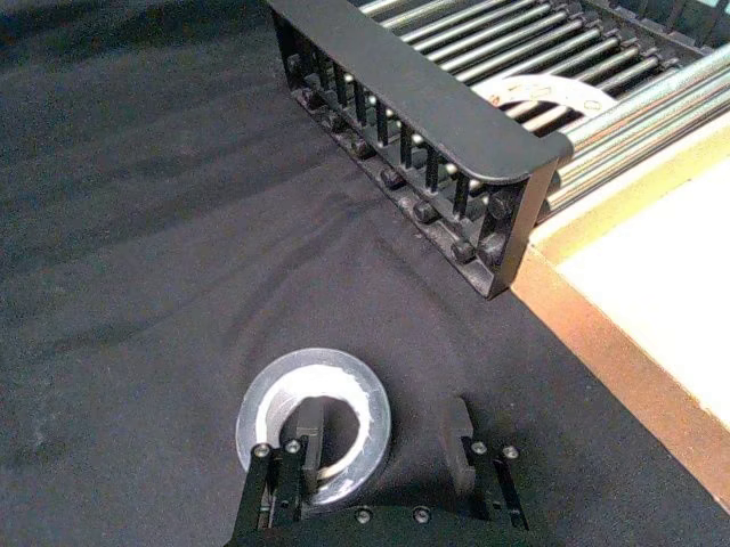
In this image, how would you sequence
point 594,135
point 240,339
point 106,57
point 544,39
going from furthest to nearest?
point 106,57 → point 544,39 → point 240,339 → point 594,135

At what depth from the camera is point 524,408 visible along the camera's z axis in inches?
7.37

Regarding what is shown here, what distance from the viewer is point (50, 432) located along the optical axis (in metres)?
0.199

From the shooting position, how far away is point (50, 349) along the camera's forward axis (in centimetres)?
22.3

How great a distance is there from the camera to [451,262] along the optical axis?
0.750 feet

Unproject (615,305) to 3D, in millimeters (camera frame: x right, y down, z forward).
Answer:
(116, 12, 208)

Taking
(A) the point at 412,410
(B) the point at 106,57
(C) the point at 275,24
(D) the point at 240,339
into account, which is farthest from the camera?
(B) the point at 106,57

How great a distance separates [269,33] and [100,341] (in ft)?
0.940

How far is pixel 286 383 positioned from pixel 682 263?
19.7 centimetres

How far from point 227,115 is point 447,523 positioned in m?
0.294

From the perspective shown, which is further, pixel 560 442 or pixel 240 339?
pixel 240 339

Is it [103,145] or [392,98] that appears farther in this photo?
[103,145]

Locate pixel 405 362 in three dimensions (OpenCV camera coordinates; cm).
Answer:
(1.7, 3.7, 20.3)

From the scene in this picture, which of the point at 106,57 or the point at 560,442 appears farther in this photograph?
the point at 106,57

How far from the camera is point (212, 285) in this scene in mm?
236

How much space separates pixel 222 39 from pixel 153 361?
292 millimetres

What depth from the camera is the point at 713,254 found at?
0.718 feet

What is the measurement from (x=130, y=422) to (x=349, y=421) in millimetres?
100

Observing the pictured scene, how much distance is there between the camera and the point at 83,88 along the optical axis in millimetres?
354

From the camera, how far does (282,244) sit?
0.247 meters

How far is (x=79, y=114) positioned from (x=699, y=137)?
398mm

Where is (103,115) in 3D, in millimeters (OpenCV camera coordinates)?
(-196, -122, 330)

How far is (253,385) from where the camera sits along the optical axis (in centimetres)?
18.3
